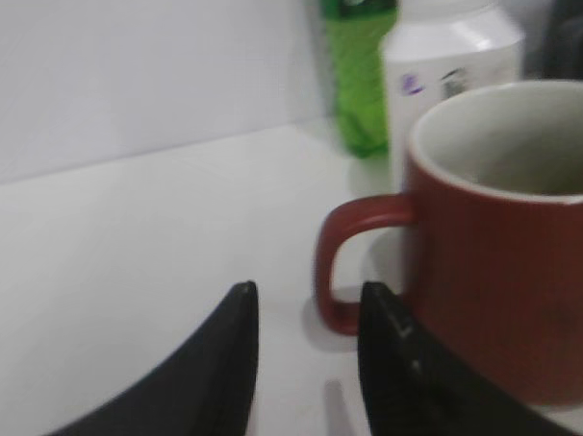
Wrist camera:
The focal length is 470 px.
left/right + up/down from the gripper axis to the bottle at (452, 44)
right 2.4 in, then up 2.3 in
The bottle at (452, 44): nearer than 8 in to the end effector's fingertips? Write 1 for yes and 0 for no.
1
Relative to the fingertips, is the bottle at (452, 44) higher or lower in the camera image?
higher
